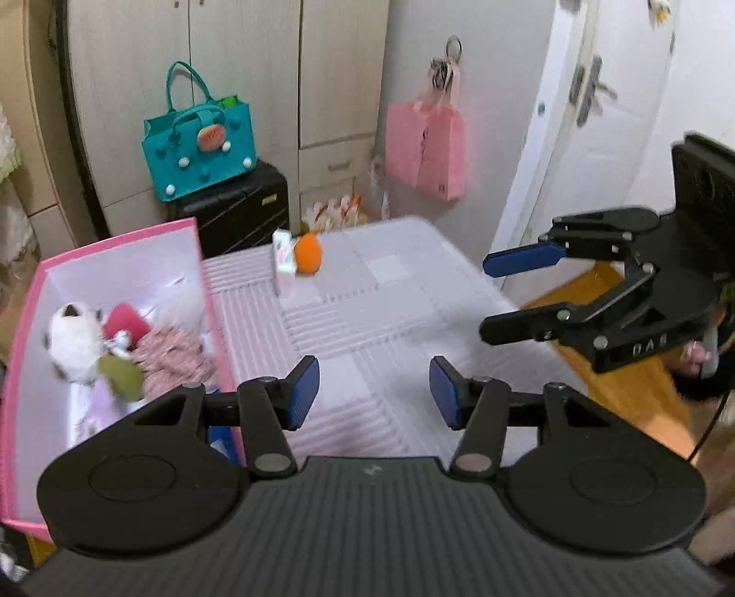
Give the depth of the table located at (391, 294) relative to the camera. Report lengths in cm. Return JSON. -> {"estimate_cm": 43.2}
Which is nearer to us in this shot, the small white carton located at (282, 261) or the point at (190, 139)? Return JSON. -> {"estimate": "small white carton located at (282, 261)"}
depth from camera for the point at (395, 413)
Report lengths in cm. Return JSON. -> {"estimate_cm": 31.0}
How far would I have to move to get from the point at (403, 143) to the point at (190, 139) in a straight line? Report lengths in cm. Return JSON. -> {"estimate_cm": 66.9}
